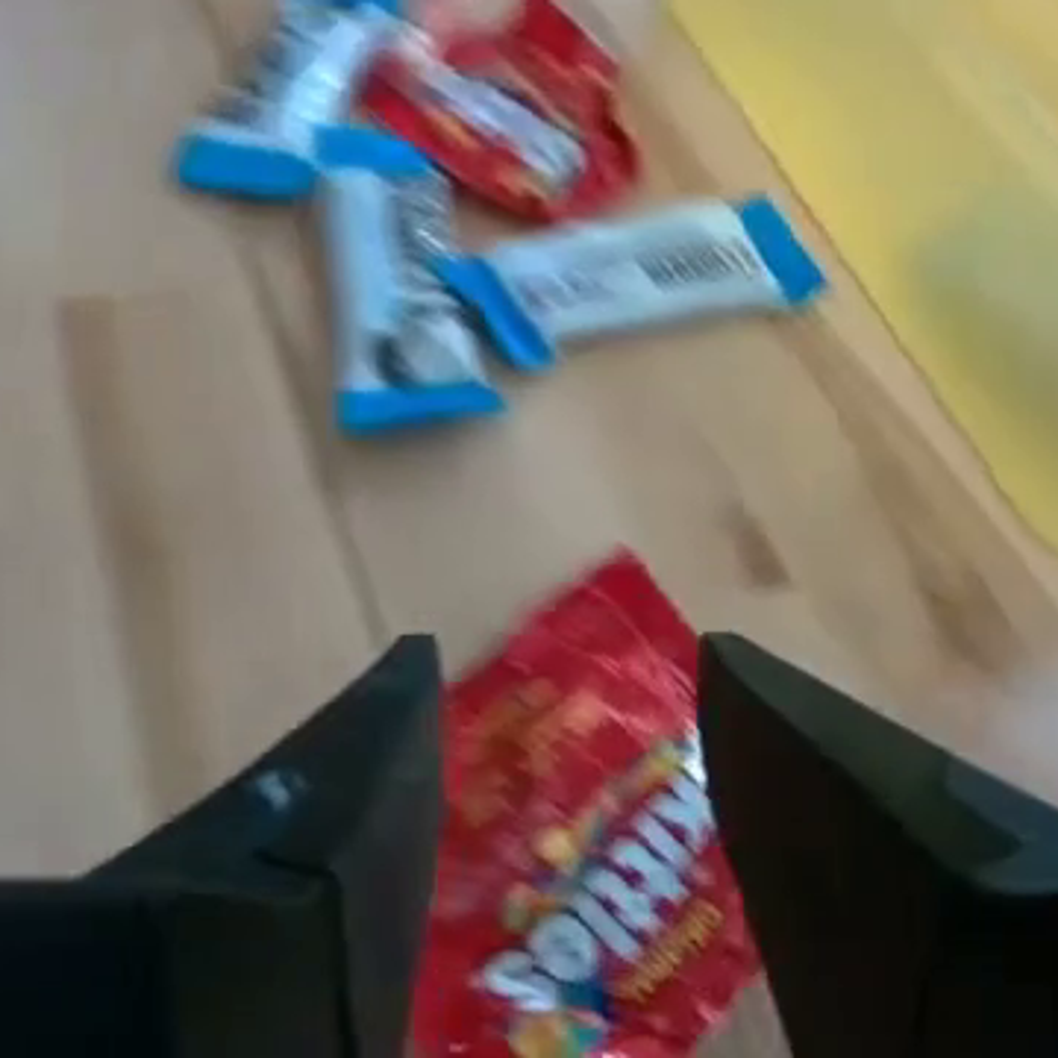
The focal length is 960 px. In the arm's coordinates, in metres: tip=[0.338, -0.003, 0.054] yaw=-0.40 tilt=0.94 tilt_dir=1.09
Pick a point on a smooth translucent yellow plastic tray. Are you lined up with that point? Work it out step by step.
Smooth translucent yellow plastic tray: pixel (1009, 171)
Where the gripper would land if lowered vertically: (525, 825)
Offset right in the picture: about 0.152 m
Offset up in the picture: about 0.204 m
Picture right, in the arm's axes = (cos(yaw), sin(yaw)) = (cos(-0.40), sin(-0.40)) = (0.921, -0.389)
Picture up, in the arm's axes = (-sin(yaw), cos(yaw)) = (0.389, 0.921)
Move = offset right * picture right + offset up * picture up = 0.152 * (0.921, -0.389) + 0.204 * (0.389, 0.921) = (0.219, 0.129) m
Target = tip + move = (0.338, -0.003) + (0.219, 0.129) = (0.557, 0.126) m
Length of the move = sqrt(0.219^2 + 0.129^2) = 0.254 m
Lined up (within 0.02 m)? 0.254 >= 0.02, so no
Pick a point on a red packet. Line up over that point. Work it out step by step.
Red packet: pixel (589, 950)
Where the gripper would land if lowered vertically: (525, 825)
Offset right in the picture: about 0.011 m
Offset up in the picture: about -0.018 m
Picture right, in the arm's axes = (cos(yaw), sin(yaw)) = (cos(-0.40), sin(-0.40)) = (0.921, -0.389)
Picture up, in the arm's axes = (-sin(yaw), cos(yaw)) = (0.389, 0.921)
Move = offset right * picture right + offset up * picture up = 0.011 * (0.921, -0.389) + (-0.018) * (0.389, 0.921) = (0.003, -0.021) m
Target = tip + move = (0.338, -0.003) + (0.003, -0.021) = (0.341, -0.024) m
Length of the move = sqrt(0.003^2 + (-0.021)^2) = 0.021 m
Lined up already (within 0.02 m)? 0.021 >= 0.02, so no
